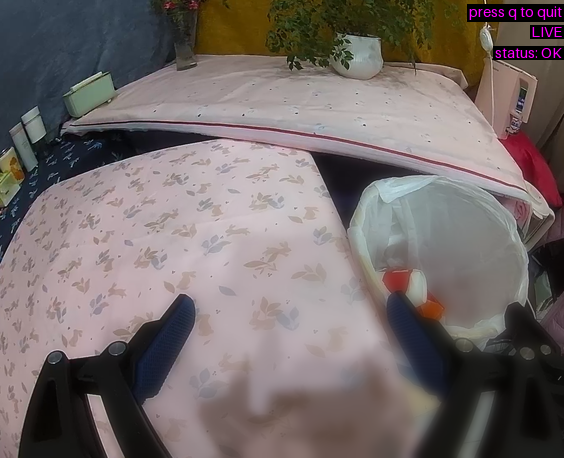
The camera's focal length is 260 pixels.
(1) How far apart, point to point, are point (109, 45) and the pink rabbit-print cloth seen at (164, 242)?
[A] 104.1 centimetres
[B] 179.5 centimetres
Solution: [A] 104.1 centimetres
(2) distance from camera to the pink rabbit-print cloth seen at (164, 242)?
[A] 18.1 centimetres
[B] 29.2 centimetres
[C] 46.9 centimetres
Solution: [B] 29.2 centimetres
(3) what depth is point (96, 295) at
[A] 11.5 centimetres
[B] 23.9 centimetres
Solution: [B] 23.9 centimetres
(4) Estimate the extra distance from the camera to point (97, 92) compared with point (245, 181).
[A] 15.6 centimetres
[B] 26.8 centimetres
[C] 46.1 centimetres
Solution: [B] 26.8 centimetres
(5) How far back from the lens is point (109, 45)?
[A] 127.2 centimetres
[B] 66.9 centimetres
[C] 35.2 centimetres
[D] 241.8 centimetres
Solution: [B] 66.9 centimetres
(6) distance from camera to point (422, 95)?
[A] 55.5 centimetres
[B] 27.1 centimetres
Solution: [A] 55.5 centimetres
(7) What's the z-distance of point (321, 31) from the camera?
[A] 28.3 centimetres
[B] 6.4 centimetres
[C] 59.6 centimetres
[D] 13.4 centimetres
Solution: [C] 59.6 centimetres
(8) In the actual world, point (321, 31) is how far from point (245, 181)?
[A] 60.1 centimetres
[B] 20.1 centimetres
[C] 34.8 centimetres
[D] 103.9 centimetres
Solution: [A] 60.1 centimetres
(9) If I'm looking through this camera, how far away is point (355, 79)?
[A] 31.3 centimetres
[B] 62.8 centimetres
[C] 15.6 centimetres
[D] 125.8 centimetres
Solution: [B] 62.8 centimetres
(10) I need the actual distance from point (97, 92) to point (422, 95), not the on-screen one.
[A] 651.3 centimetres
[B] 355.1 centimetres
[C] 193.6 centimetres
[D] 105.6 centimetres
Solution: [D] 105.6 centimetres
